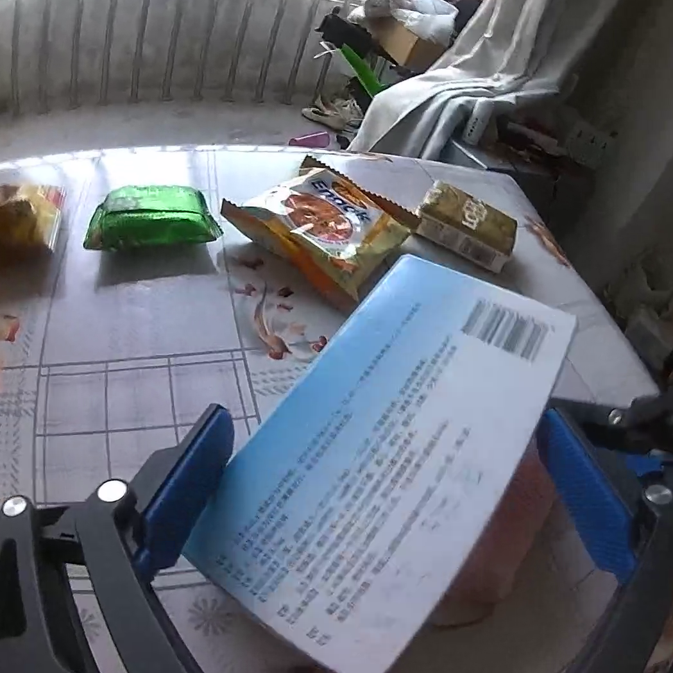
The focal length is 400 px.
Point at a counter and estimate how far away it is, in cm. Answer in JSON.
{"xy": [137, 387], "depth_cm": 14.2}
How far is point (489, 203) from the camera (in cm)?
37.9
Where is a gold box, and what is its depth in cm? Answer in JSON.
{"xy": [468, 227], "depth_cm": 27.3}
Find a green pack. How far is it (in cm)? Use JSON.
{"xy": [150, 217], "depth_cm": 18.1}
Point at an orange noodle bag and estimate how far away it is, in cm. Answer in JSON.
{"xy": [323, 230], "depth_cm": 22.0}
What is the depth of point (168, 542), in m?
0.06
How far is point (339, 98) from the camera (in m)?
1.76
